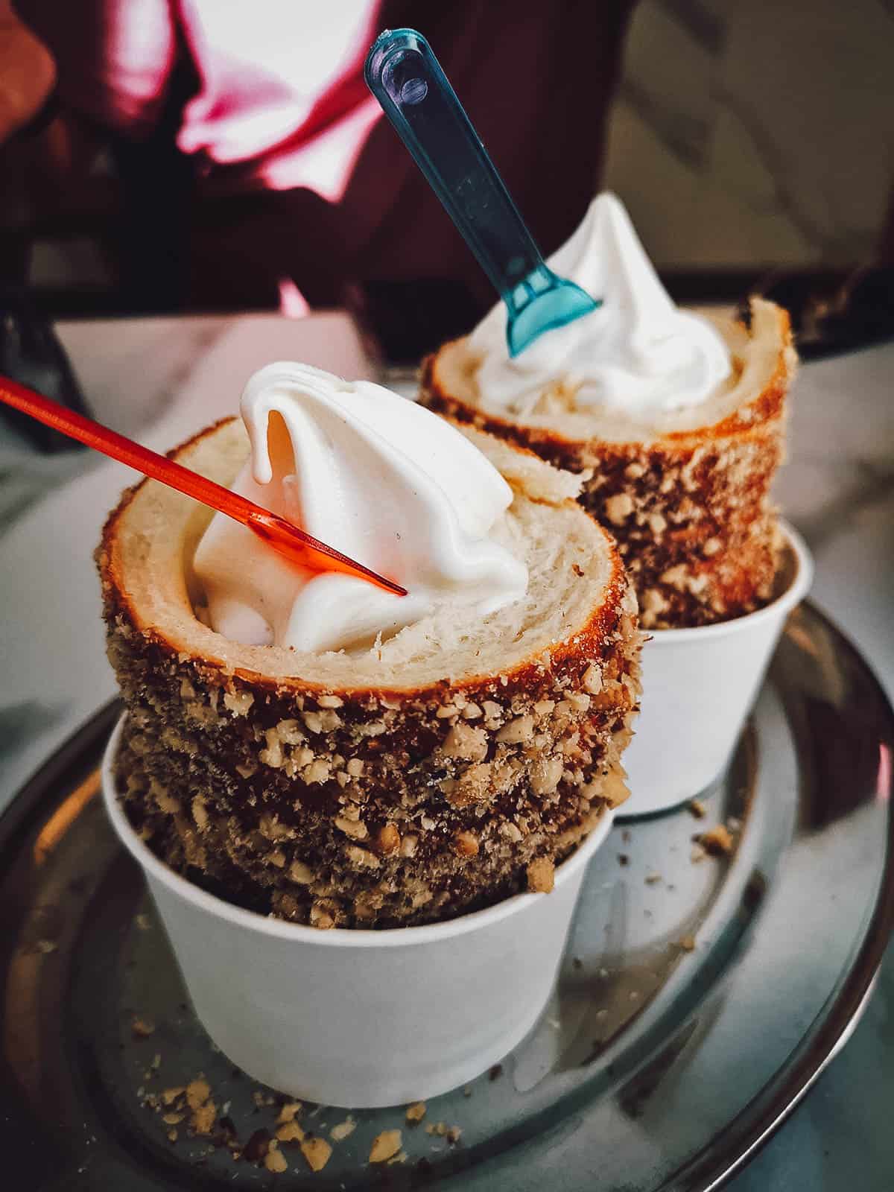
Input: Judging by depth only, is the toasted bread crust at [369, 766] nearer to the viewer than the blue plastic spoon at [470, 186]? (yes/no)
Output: Yes.
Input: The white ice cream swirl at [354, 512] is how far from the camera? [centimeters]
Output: Roughly 26.5cm.
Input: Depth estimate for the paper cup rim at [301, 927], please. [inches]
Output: It's roughly 10.3in from the lens.
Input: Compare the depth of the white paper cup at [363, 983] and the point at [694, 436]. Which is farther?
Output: That would be the point at [694, 436].
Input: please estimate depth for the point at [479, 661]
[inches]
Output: 9.9in from the camera.
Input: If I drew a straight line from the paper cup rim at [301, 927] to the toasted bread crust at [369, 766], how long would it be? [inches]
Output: It comes to 1.3in.
